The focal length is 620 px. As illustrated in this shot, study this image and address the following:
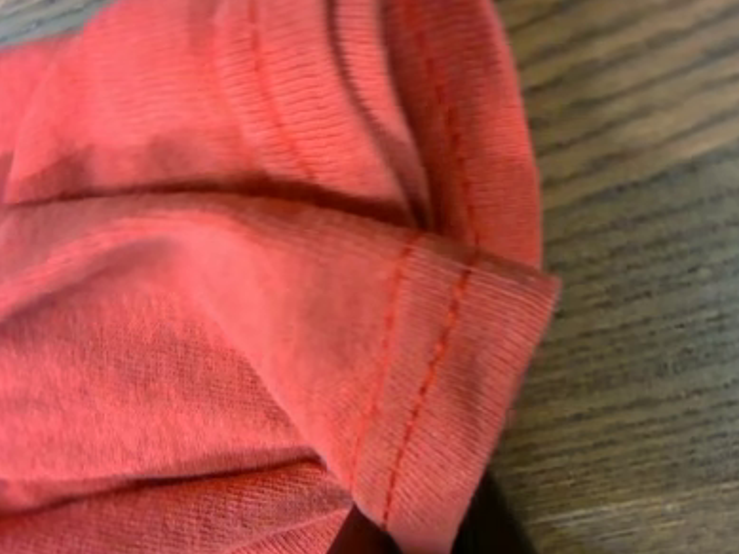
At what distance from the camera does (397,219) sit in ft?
0.263

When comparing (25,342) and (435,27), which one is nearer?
(435,27)

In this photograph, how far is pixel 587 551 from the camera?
9.4 cm

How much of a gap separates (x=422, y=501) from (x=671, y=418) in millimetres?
39

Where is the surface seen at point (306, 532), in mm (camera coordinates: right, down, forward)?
(-10, 41, 101)

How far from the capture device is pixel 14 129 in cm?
9.8

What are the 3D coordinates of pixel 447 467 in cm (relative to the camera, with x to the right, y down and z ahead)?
(1.0, 2.4, 7.6)

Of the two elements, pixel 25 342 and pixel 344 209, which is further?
pixel 25 342

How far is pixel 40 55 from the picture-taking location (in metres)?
0.093

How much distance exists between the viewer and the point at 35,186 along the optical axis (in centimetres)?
9.9

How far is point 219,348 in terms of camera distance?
0.097m

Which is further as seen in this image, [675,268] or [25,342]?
[25,342]

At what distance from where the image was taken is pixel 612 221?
0.260 feet

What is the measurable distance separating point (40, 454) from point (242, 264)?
2.19 inches

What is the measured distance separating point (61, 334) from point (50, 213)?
0.065ft

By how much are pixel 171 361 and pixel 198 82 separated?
0.043 meters

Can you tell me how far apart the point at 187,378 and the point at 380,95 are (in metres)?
0.054

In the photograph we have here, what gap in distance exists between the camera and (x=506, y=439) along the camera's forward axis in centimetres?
9.2

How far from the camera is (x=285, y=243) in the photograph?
0.083 m

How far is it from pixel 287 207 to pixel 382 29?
26 millimetres

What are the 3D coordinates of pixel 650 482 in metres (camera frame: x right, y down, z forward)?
(0.042, 0.031, 0.088)
